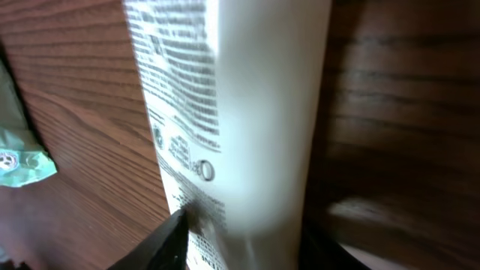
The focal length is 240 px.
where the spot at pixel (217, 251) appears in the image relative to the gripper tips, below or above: Below.
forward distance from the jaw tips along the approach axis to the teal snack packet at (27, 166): 95 mm.
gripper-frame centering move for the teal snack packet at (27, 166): Left by 173 mm, down by 35 mm.
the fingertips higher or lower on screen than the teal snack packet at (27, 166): Lower.
